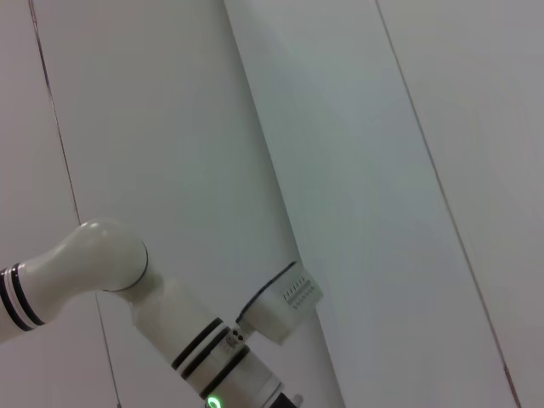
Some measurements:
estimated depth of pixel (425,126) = 62 cm
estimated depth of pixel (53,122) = 85 cm
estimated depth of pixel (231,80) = 100 cm
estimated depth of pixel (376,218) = 74 cm
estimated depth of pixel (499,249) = 56 cm
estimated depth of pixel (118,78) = 91 cm
